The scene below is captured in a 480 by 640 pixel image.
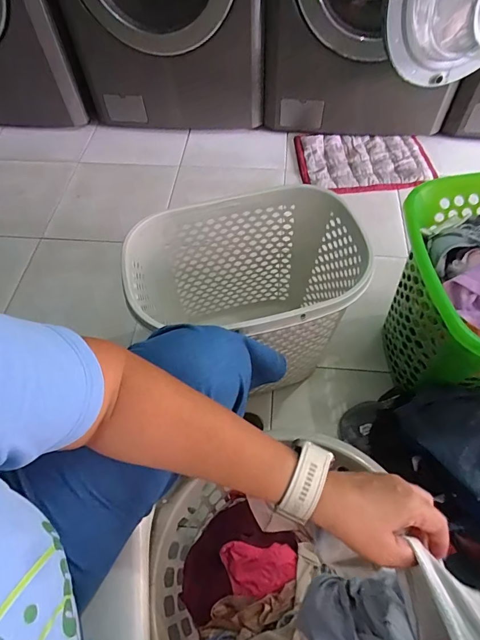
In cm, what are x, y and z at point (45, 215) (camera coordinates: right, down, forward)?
(-71.4, -38.5, 144.9)

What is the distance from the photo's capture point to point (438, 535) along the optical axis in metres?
0.36

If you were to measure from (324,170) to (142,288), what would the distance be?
946 millimetres

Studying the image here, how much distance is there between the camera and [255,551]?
0.62 m

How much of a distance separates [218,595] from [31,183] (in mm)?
1510

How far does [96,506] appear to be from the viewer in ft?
1.28

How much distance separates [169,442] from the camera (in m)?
0.35

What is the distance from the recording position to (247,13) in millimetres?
1344

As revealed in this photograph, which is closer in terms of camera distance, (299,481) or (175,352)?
(299,481)

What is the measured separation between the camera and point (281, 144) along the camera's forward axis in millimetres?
1548

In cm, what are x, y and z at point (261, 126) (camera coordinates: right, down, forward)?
(8.9, -78.0, 159.4)

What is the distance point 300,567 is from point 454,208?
2.397 ft

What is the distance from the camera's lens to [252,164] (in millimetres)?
1525

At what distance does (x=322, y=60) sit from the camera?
135.0 centimetres

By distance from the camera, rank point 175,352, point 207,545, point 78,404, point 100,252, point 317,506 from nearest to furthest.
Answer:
point 78,404 < point 317,506 < point 175,352 < point 207,545 < point 100,252

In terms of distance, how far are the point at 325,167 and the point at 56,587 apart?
146.3 centimetres

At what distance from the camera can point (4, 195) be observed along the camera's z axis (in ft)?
4.97

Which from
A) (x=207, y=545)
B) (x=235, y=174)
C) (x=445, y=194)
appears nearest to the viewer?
(x=207, y=545)

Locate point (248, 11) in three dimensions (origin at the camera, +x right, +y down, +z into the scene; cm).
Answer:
(2.8, -104.7, 133.9)

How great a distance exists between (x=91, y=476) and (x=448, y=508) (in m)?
0.63

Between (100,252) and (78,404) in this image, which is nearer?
(78,404)

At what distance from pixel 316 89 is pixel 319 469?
4.900 feet

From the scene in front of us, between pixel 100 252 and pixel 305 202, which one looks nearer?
pixel 305 202
